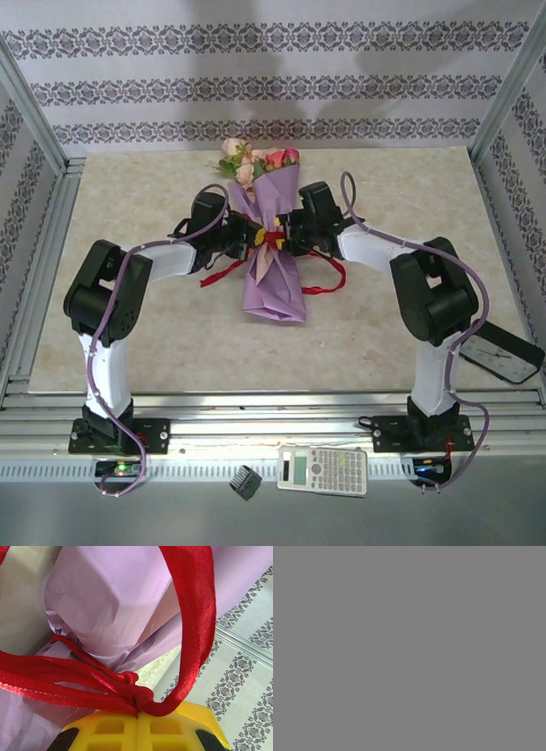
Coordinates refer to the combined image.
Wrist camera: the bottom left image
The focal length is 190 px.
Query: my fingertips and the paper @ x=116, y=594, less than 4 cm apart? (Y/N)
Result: N
